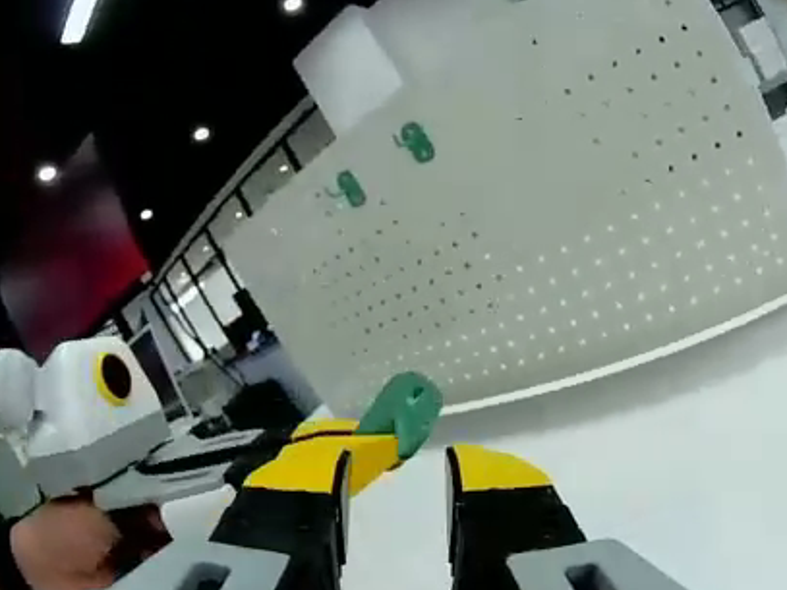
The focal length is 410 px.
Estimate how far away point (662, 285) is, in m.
0.334
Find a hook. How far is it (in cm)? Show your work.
Pixel: (399, 409)
Edges: (377, 395), (432, 432)
Apparent span = √((432 − 377)² + (432 − 395)²) = 66 px
Actual span ≈ 2.7 cm
Distance from the camera = focal length × actual span / apparent span = 410 × 2.7 / 66 = 16.8 cm
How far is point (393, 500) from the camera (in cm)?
40.1
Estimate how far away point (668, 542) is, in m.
0.170
